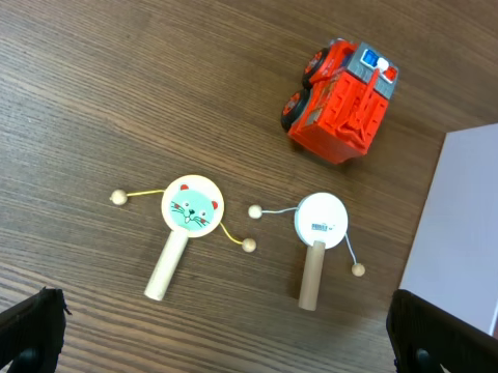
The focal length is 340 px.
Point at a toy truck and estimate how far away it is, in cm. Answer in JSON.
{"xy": [333, 113], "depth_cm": 23.5}
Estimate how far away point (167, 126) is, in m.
0.27
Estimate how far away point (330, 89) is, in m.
0.24
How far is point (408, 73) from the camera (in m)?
0.33
